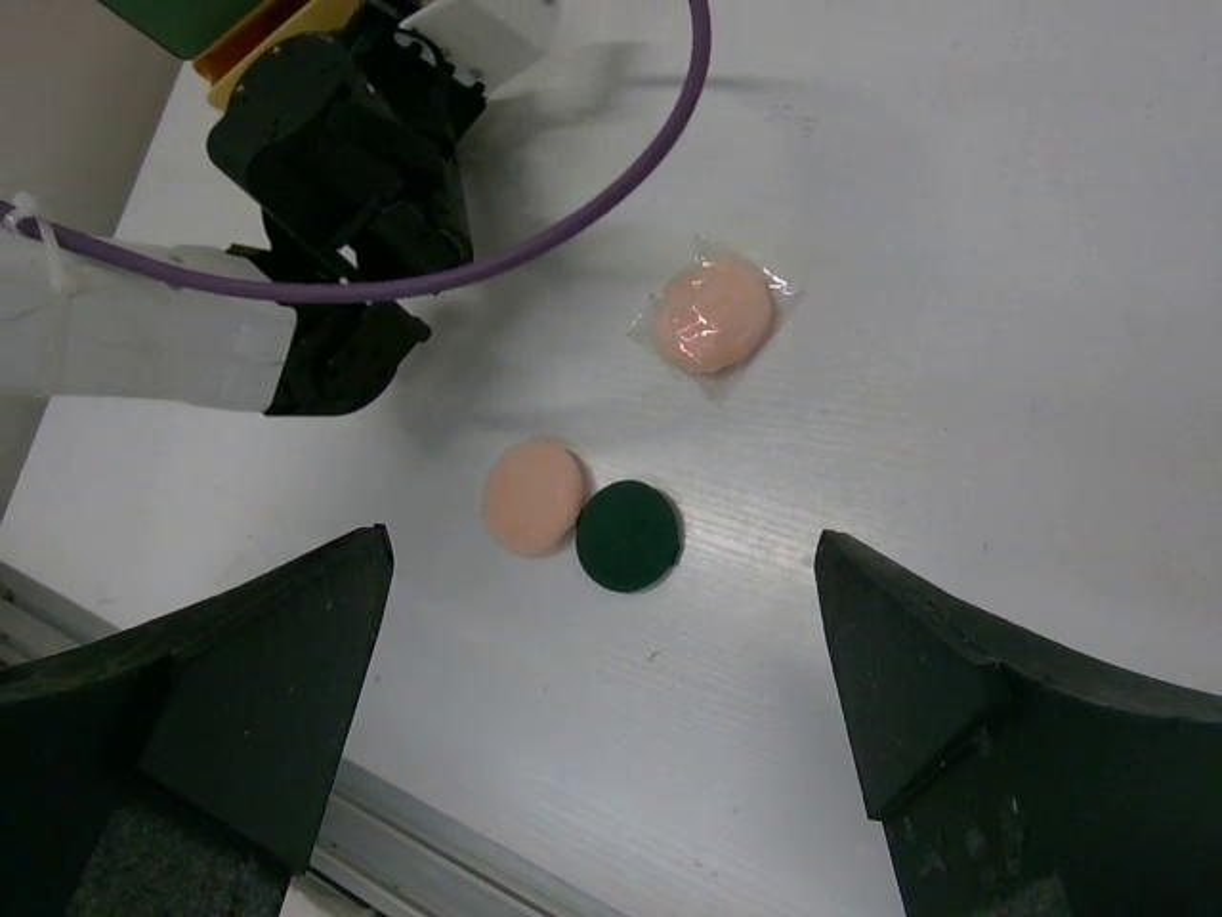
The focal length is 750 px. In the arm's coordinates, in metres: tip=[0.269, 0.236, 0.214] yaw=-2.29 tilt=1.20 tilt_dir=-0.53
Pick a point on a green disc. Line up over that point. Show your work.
Green disc: pixel (631, 539)
Where the gripper would land: (813, 615)
Gap right in the image ≈ -0.081 m
Gap up in the image ≈ 0.036 m
Image right, in the arm's axes = (cos(yaw), sin(yaw)) = (cos(-2.29), sin(-2.29)) = (-0.659, -0.752)
Image up, in the arm's axes = (-sin(yaw), cos(yaw)) = (0.752, -0.659)
Move = gap right × image right + gap up × image up = -0.081 × (-0.659, -0.752) + 0.036 × (0.752, -0.659) = (0.080, 0.037) m
New position = tip + move = (0.269, 0.236) + (0.080, 0.037) = (0.349, 0.273) m
Distance to move = √(0.080² + 0.037²) = 0.088 m
Lined up already (within 0.02 m)? 0.088 ≥ 0.02, so no
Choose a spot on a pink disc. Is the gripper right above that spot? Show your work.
Pink disc: pixel (715, 310)
Where the gripper would land: (813, 615)
Gap right in the image ≈ -0.035 m
Gap up in the image ≈ 0.143 m
Image right, in the arm's axes = (cos(yaw), sin(yaw)) = (cos(-2.29), sin(-2.29)) = (-0.659, -0.752)
Image up, in the arm's axes = (-sin(yaw), cos(yaw)) = (0.752, -0.659)
Move = gap right × image right + gap up × image up = -0.035 × (-0.659, -0.752) + 0.143 × (0.752, -0.659) = (0.131, -0.068) m
New position = tip + move = (0.269, 0.236) + (0.131, -0.068) = (0.400, 0.168) m
Distance to move = √(0.131² + (-0.068)²) = 0.148 m
Lined up (within 0.02 m)? 0.148 ≥ 0.02, so no
